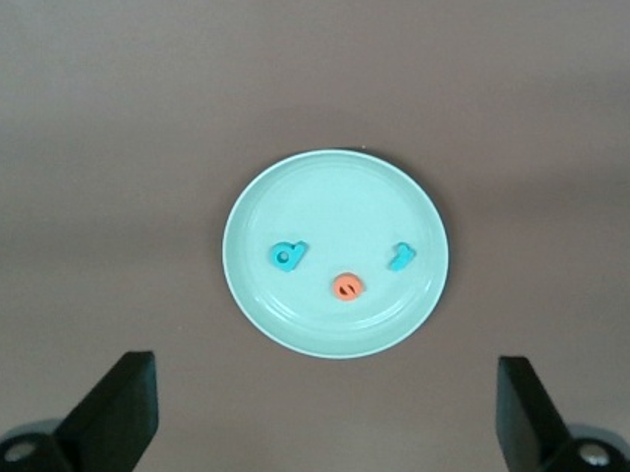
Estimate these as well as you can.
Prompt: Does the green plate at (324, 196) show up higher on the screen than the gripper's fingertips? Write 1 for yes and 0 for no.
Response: 1

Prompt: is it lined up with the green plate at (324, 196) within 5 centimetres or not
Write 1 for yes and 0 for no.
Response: 1

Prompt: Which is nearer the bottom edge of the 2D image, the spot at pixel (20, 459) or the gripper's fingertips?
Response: the spot at pixel (20, 459)

